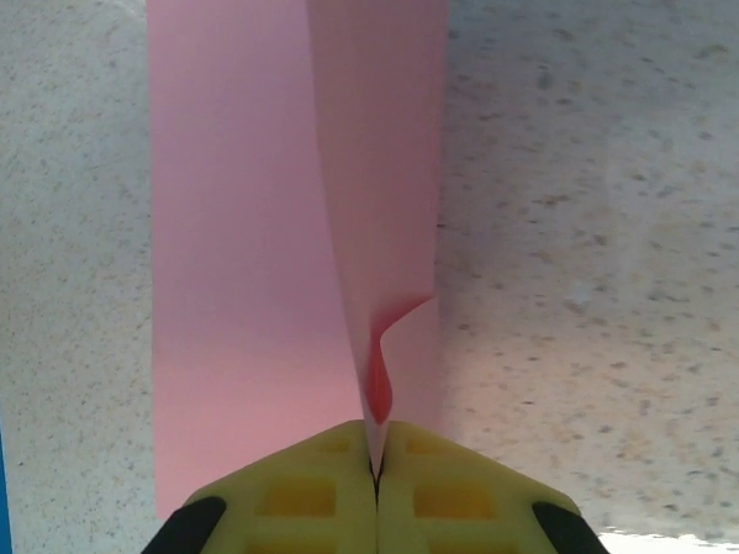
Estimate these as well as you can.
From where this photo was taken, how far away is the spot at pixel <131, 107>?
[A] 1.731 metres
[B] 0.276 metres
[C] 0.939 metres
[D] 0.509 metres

[B]

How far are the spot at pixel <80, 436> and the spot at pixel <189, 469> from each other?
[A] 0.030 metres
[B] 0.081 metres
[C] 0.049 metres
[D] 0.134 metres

[D]

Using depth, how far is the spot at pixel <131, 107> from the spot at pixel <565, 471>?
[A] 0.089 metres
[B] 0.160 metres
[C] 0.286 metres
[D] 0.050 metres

[C]

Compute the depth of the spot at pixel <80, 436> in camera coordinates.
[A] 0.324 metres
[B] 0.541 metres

[A]

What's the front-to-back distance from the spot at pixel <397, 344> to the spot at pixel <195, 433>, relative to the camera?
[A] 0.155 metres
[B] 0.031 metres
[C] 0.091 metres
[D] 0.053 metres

[C]

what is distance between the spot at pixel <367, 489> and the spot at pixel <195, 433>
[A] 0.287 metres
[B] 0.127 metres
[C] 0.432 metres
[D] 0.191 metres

[D]

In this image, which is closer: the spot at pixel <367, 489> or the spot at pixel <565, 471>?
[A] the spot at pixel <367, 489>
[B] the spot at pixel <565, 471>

[A]

